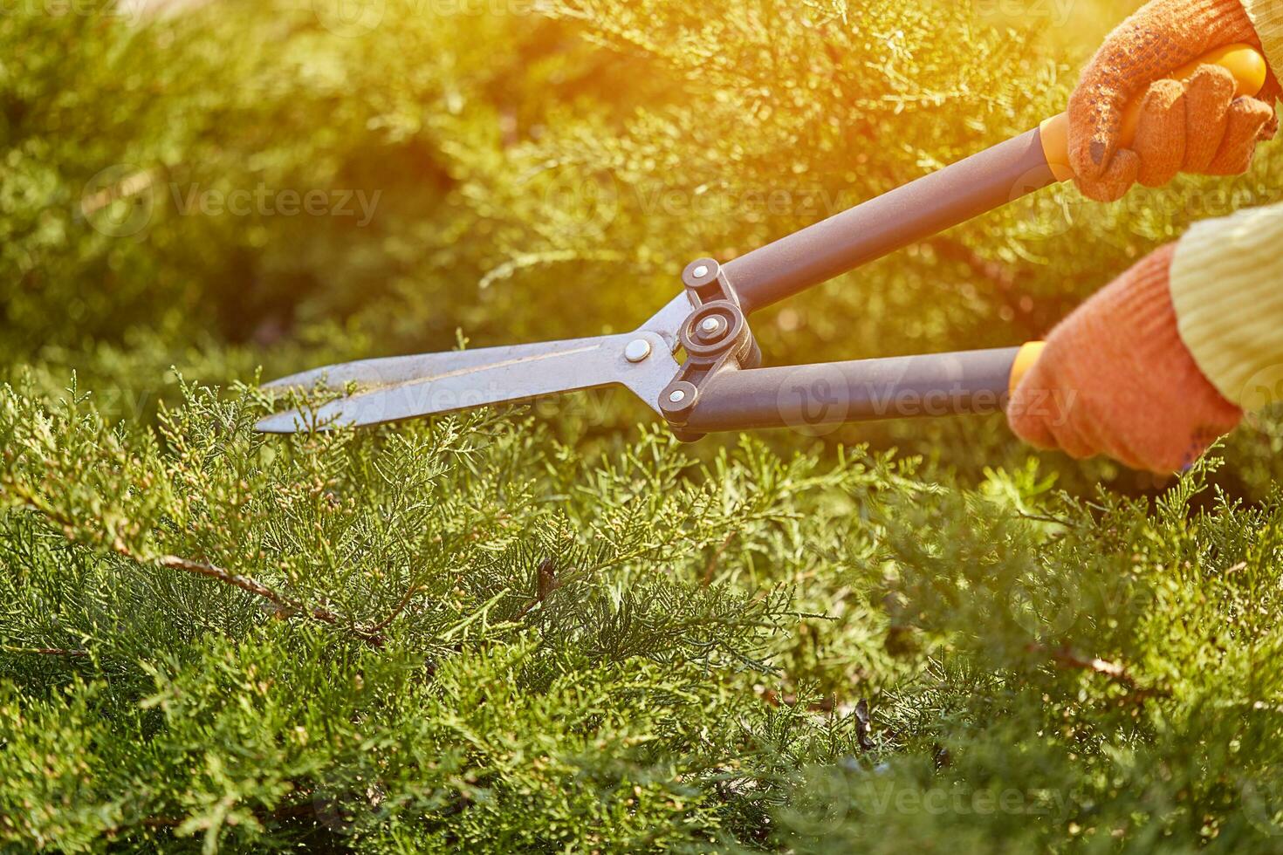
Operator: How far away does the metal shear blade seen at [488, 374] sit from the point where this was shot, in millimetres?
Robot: 833
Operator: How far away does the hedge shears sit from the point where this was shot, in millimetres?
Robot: 797
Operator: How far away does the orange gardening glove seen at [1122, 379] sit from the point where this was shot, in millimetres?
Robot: 643
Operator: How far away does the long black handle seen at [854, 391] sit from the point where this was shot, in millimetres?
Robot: 709
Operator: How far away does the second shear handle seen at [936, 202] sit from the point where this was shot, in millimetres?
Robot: 785
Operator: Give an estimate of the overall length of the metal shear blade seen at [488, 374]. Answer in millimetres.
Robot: 246
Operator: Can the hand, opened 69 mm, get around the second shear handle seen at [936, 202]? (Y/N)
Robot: Y
